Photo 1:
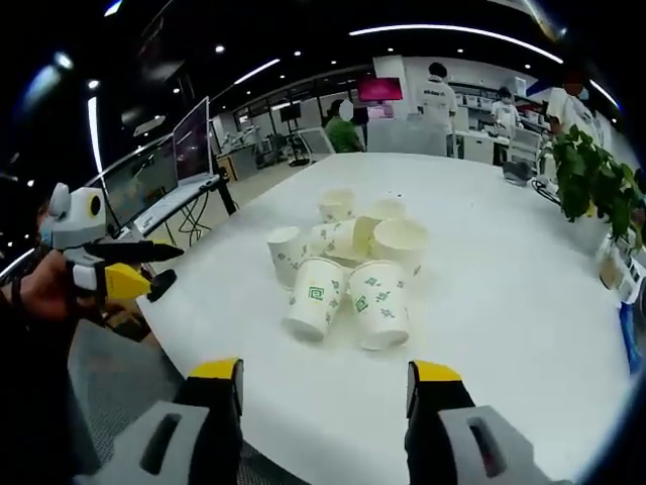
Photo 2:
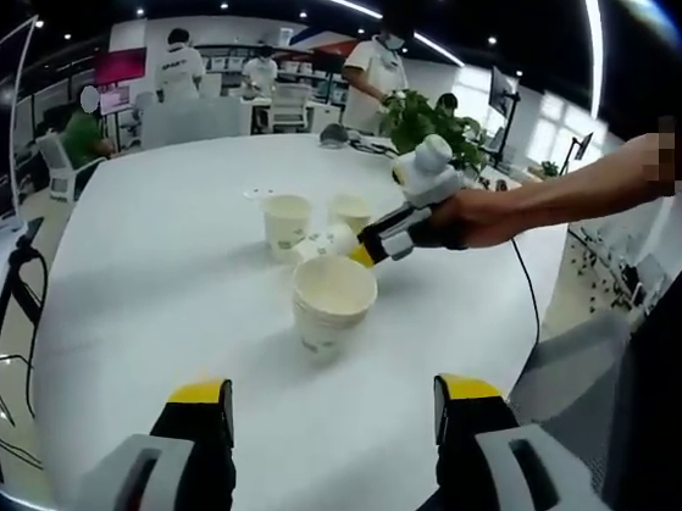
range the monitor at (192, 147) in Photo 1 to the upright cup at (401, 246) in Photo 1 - 65.5 cm.
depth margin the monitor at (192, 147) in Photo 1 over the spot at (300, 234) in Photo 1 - 19.3 cm.
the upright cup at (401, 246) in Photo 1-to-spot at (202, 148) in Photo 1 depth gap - 22.7 cm.
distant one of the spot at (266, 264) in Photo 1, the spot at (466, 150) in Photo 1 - The spot at (466, 150) in Photo 1.
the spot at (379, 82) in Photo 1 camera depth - 199.0 cm.
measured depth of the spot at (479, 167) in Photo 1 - 70.5 cm.
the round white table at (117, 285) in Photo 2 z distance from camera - 28.0 cm.
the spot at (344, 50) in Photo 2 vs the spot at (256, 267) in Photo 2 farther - The spot at (344, 50) in Photo 2.
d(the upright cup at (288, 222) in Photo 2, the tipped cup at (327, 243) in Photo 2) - 6.1 cm.
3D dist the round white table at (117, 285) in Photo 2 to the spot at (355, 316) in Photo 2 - 35.7 cm.
